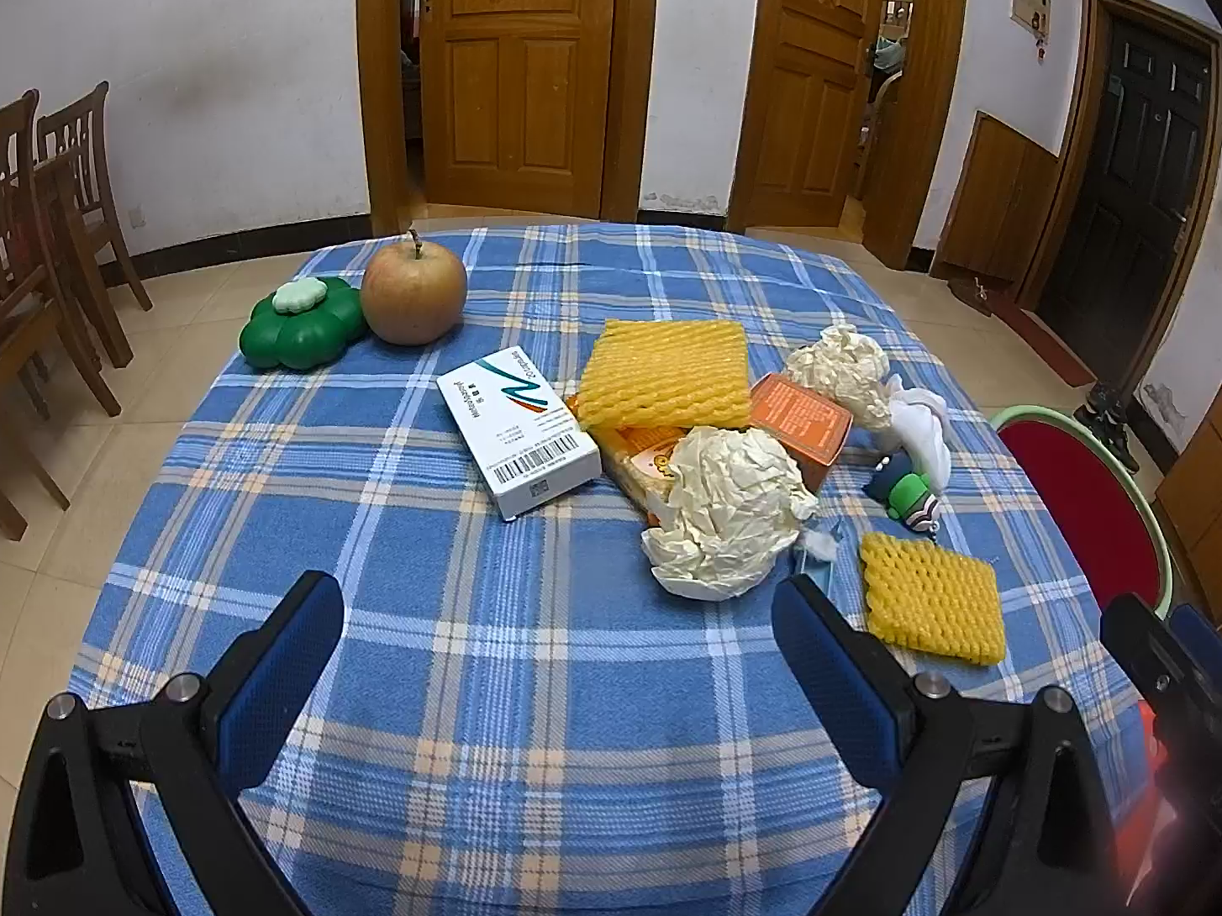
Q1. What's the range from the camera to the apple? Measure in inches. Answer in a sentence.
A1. The apple sits about 11 inches away.

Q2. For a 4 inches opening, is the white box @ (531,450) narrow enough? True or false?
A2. true

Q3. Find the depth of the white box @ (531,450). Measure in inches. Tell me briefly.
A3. Estimated at 9 inches.

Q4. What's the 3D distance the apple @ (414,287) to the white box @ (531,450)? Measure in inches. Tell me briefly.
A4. Around 5 inches, point to point.

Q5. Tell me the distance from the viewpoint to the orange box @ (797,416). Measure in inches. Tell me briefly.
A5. Somewhere near 8 inches.

